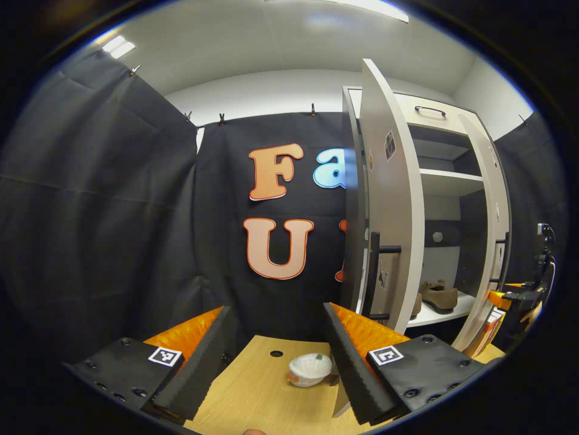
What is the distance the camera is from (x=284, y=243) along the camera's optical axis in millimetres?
858

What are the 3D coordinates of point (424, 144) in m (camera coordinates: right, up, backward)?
(0.465, 0.281, -0.491)

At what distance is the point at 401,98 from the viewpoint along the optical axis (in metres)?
0.412

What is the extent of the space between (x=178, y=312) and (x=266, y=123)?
1.202 metres

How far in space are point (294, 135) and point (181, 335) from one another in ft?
3.338

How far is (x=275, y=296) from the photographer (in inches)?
33.18

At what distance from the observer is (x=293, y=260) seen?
84.3 centimetres

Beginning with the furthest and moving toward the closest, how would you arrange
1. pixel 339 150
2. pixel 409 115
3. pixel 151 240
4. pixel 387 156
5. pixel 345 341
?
pixel 339 150, pixel 151 240, pixel 409 115, pixel 387 156, pixel 345 341

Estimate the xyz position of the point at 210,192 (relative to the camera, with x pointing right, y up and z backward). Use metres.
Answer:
(-0.400, 0.147, -0.920)

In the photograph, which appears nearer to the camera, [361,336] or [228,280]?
[361,336]

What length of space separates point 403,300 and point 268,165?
87.5 centimetres

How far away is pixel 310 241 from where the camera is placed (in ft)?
2.744

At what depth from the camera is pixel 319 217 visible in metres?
0.839

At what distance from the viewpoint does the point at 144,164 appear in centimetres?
60.9

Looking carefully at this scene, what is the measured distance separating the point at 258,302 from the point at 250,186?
64.7cm

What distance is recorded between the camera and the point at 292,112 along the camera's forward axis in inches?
38.83

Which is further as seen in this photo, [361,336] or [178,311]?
[178,311]

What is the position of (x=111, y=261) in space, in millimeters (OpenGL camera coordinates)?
(-593, -169, -425)

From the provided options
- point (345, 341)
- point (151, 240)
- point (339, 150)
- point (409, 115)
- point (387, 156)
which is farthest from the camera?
point (339, 150)

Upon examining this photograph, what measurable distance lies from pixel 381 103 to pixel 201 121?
50.86 inches

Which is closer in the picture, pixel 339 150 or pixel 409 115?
pixel 409 115

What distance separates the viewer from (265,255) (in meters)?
0.865

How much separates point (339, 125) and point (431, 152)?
0.510 metres
